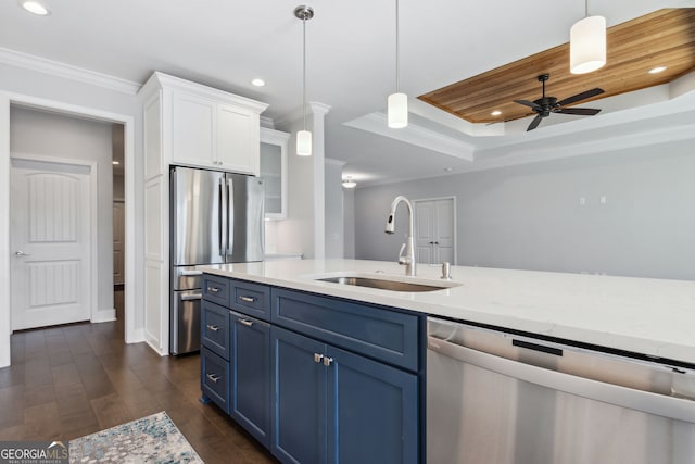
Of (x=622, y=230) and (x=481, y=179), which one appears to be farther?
(x=481, y=179)

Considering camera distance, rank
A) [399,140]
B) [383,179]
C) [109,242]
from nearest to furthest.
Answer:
[109,242] → [399,140] → [383,179]

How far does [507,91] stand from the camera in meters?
4.27

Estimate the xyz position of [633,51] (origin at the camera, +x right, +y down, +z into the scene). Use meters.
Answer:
(2.72, -1.71, 3.31)

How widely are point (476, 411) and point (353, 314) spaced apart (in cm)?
49

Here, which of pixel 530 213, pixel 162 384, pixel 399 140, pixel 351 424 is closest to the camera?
pixel 351 424

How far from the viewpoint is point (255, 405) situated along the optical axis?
5.67ft

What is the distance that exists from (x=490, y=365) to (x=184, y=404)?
6.86ft

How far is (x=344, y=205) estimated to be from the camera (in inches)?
401

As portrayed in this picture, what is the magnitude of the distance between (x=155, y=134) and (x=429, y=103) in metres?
3.30

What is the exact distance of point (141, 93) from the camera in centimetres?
351

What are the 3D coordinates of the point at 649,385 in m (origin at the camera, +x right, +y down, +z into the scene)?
(0.60, 0.30, 0.69)

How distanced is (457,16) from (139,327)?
3987 millimetres

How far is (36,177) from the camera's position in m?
4.09

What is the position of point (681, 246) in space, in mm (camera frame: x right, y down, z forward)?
(4953, 209, 5168)

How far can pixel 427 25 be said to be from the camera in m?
2.56

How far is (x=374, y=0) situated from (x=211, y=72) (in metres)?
1.75

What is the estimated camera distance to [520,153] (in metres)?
6.73

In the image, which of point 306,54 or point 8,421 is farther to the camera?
point 306,54

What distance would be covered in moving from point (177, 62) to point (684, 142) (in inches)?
273

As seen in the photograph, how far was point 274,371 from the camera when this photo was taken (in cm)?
159

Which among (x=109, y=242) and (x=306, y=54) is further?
(x=109, y=242)

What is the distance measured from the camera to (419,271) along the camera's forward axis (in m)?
1.92
